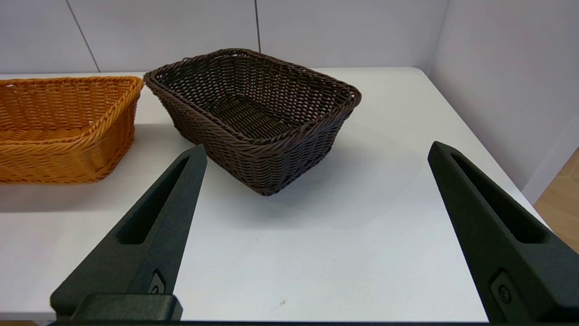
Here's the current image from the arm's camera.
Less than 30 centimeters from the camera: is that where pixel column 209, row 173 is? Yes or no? no
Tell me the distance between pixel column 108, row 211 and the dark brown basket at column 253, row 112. ~28.2 centimeters
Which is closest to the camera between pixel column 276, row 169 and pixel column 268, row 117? pixel column 276, row 169
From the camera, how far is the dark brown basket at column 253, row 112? ~53.9 centimeters
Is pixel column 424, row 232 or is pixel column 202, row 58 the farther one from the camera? pixel column 202, row 58
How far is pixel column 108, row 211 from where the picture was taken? ~37.2 centimeters
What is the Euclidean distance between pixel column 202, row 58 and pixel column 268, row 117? ~15.6 centimeters
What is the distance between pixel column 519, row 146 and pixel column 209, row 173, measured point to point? ~45.6 centimeters
